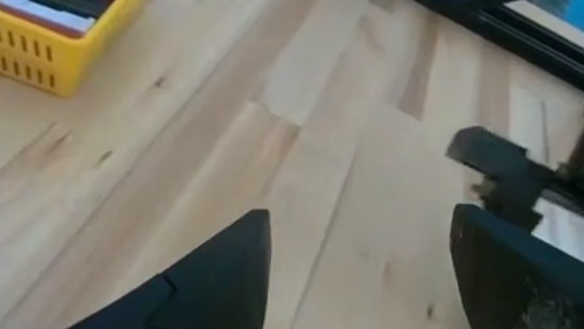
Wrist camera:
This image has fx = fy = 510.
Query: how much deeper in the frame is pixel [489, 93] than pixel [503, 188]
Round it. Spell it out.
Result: twenty-four centimetres
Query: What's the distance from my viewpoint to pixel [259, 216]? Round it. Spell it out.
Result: ten centimetres
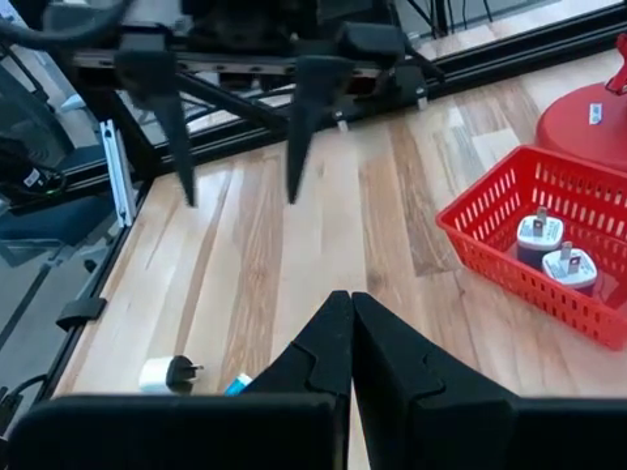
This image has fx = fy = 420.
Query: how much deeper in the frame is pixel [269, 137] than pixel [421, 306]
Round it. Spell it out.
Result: twenty-six centimetres
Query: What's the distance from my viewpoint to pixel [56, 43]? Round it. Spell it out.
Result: nineteen centimetres
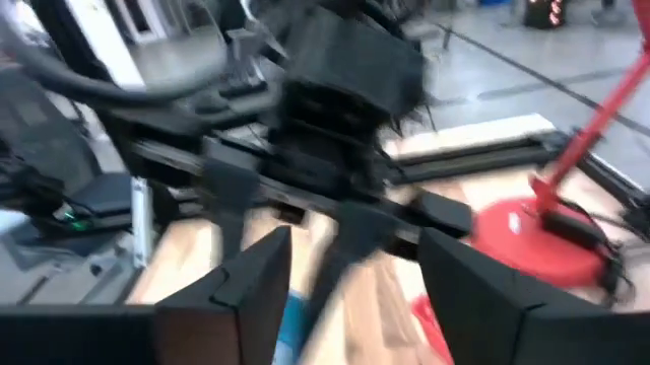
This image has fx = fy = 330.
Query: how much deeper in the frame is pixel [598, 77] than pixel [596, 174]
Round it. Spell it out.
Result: two hundred twenty-five centimetres
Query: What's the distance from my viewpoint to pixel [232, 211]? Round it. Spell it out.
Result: fifteen centimetres
